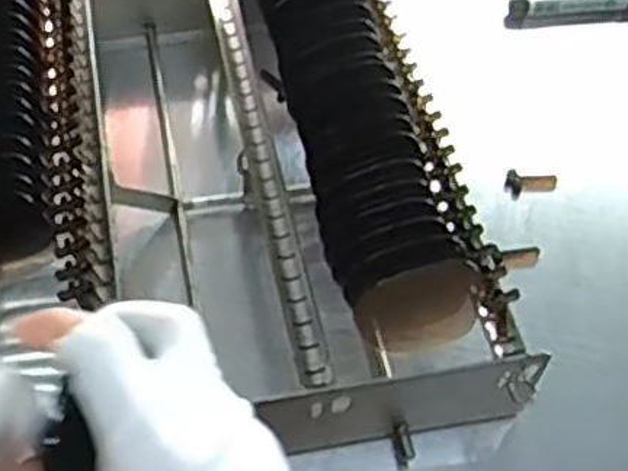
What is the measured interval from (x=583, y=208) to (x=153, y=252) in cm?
24.7

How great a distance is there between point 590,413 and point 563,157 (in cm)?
16.8

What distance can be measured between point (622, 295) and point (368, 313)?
0.184m

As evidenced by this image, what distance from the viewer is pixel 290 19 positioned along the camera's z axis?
1.575 ft

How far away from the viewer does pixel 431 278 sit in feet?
1.251

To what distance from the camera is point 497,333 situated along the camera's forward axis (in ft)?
1.346

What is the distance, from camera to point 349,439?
17.03 inches

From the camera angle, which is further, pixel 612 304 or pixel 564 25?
pixel 564 25

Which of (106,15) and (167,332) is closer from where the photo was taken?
(167,332)

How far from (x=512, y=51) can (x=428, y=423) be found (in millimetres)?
294

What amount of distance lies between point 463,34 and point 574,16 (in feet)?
0.279

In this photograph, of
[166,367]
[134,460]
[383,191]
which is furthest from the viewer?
[383,191]

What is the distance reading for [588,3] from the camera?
644 millimetres

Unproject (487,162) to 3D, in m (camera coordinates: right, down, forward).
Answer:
(0.102, -0.043, 0.546)

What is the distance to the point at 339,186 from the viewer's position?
41.5 centimetres

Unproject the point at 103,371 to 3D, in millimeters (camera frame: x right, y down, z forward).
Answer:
(-64, 41, 273)

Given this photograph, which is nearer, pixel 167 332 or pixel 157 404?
pixel 157 404

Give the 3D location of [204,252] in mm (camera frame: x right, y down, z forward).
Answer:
(-64, 10, 527)

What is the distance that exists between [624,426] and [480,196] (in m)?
0.147

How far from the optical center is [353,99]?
1.443 feet

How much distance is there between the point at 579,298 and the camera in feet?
1.631

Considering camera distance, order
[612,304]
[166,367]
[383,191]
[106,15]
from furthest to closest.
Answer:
[106,15] > [612,304] > [383,191] > [166,367]

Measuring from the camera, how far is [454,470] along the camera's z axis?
0.435 m
